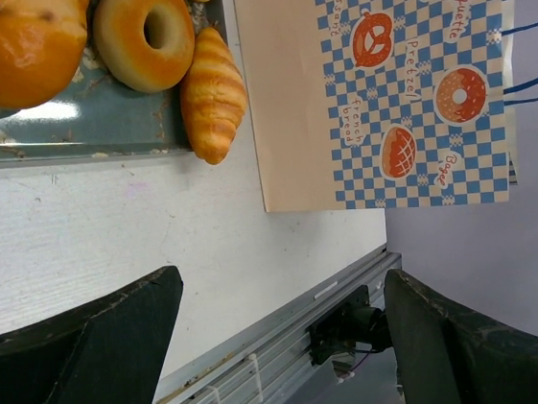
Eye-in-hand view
If x runs from the photo's left edge rightward, is the croissant at pixel (212, 91)'s x minus the orange pastry at pixel (39, 35)'s x positive? Answer: yes
Which way in the image would the donut at pixel (144, 37) need to slide to cover the orange pastry at pixel (39, 35), left or right? Answer: left
